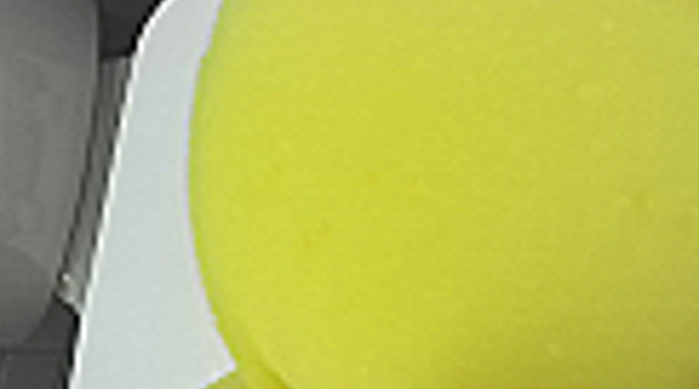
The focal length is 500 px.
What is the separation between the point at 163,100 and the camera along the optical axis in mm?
258

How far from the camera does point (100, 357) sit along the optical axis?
0.910 ft

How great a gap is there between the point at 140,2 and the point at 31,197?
287 millimetres

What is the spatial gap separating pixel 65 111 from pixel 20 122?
35mm

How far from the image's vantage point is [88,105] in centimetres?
38.5

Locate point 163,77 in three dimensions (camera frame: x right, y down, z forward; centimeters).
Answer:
(-9.9, -6.2, 25.8)

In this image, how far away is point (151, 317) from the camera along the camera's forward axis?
0.840 ft

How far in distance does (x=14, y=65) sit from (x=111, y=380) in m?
0.247

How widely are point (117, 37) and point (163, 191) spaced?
368 millimetres

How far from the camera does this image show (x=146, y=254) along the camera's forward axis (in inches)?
10.24

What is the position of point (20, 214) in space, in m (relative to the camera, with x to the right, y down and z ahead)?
(-0.258, 0.015, 0.362)

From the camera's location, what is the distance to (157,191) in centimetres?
25.8

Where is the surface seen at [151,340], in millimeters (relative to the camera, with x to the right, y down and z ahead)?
(-106, 79, 254)

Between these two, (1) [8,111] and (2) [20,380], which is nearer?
(1) [8,111]

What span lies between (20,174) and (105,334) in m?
0.167

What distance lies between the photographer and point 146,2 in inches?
21.87

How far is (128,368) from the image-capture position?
261 mm

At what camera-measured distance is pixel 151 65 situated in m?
0.264

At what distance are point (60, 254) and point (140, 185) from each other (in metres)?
0.185
